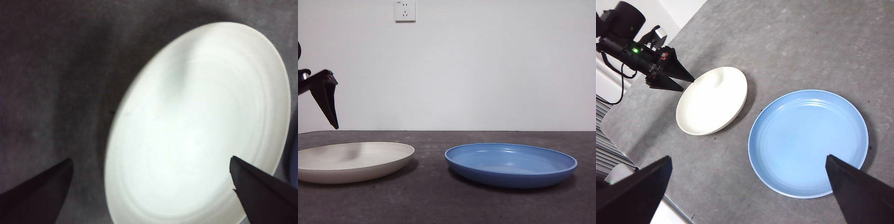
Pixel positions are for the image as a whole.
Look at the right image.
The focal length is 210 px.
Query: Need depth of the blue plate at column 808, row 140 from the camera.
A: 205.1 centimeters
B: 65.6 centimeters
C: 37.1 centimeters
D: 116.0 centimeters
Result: C
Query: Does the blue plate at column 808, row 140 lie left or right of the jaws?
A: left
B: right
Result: B
